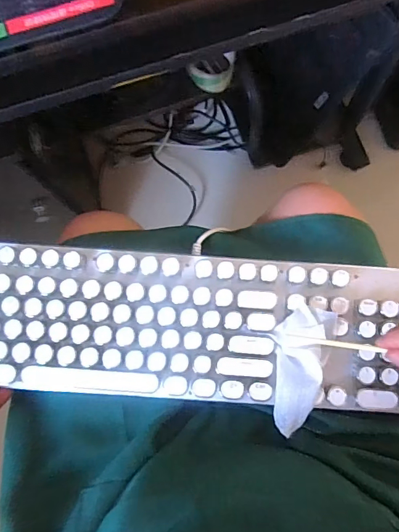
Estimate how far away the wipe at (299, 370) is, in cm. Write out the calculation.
Edge pixels: (307, 305), (283, 436)
Actual size ~ 10.9 cm
Size in the image = sqrt((307 - 283)**2 + (436 - 305)**2) = 133 px
Focal length ~ 420 px
Distance = focal length * actual size / size in the image = 420 * 10.9 / 133 = 34.4 cm
